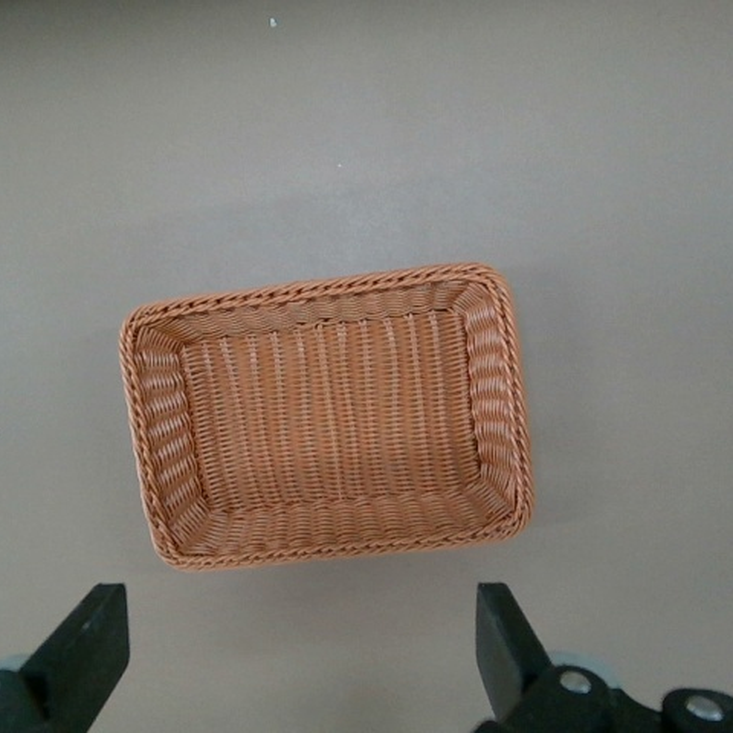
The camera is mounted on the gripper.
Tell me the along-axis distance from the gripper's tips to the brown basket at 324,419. 41.1 cm
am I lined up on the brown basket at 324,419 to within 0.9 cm no
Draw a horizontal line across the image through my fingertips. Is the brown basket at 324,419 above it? yes
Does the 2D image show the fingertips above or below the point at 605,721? above
